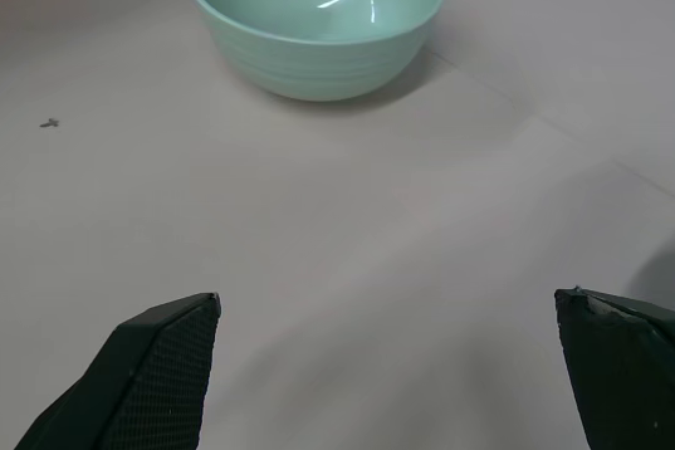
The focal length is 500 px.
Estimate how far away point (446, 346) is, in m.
0.199
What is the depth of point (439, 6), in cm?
24.3
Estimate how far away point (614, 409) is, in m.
0.079
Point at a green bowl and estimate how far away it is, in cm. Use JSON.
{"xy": [316, 18], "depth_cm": 29.5}
